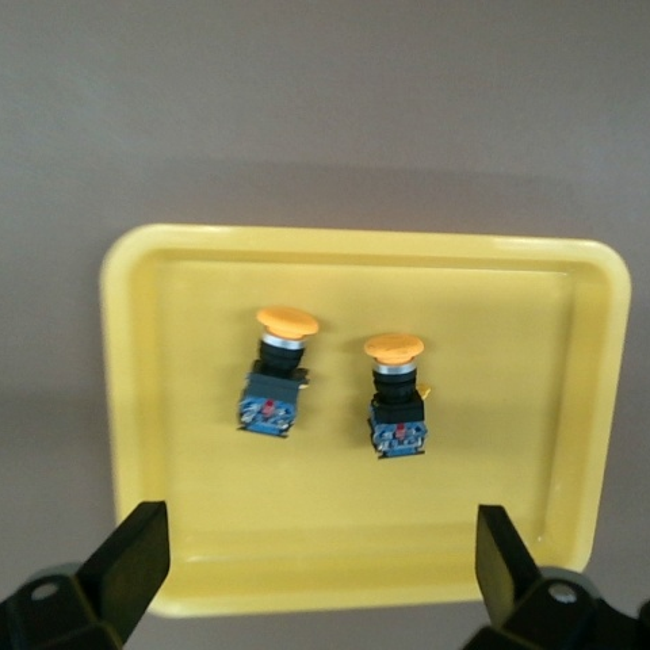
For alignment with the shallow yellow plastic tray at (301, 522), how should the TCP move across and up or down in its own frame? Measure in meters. left: 0.033 meters; down: 0.109 meters
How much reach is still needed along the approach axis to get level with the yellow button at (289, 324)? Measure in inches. 6.6 inches
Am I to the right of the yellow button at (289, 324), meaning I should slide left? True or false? true
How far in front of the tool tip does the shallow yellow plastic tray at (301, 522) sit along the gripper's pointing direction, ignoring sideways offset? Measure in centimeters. 21.0 centimeters
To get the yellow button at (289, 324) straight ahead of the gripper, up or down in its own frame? up
